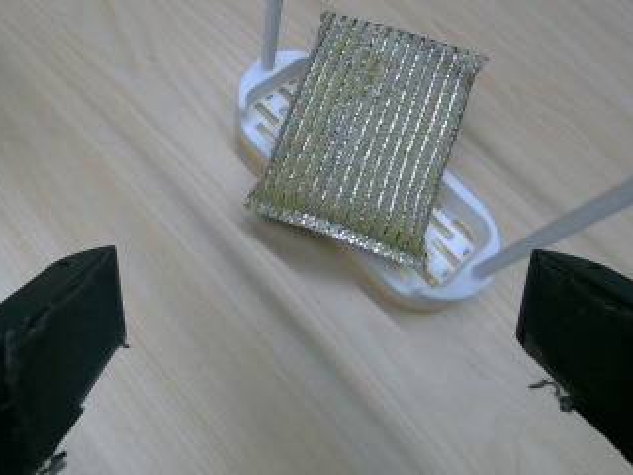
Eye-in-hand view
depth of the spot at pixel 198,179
9.2 in from the camera.
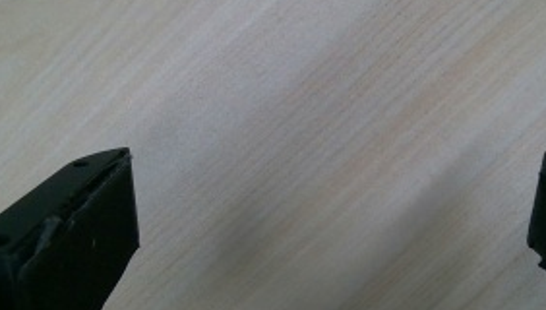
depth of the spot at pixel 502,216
4.5 in from the camera.
